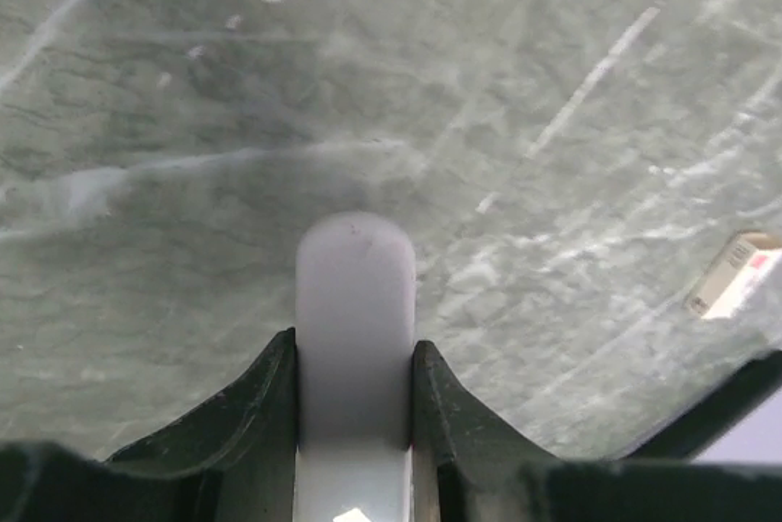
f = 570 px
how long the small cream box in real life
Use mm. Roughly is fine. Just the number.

57

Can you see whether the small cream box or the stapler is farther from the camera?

small cream box

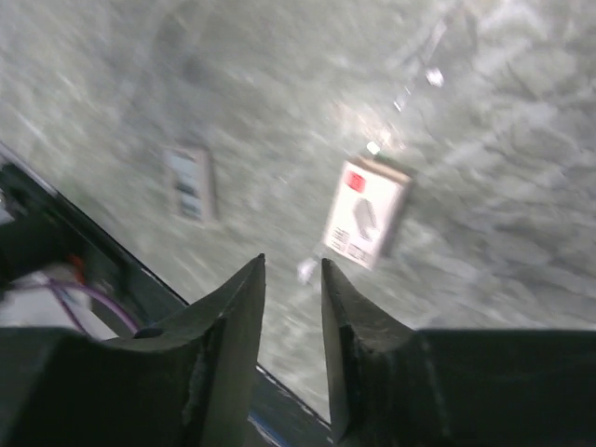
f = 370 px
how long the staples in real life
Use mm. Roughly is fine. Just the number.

55

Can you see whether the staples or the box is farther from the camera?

staples

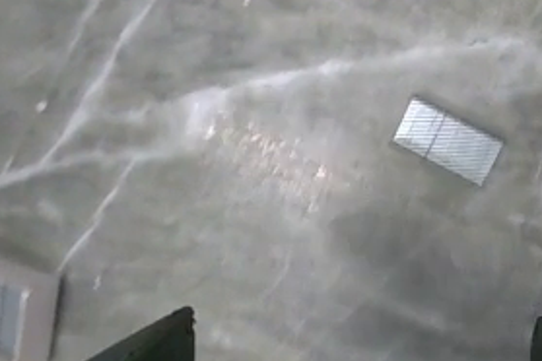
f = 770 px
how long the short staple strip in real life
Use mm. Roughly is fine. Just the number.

24

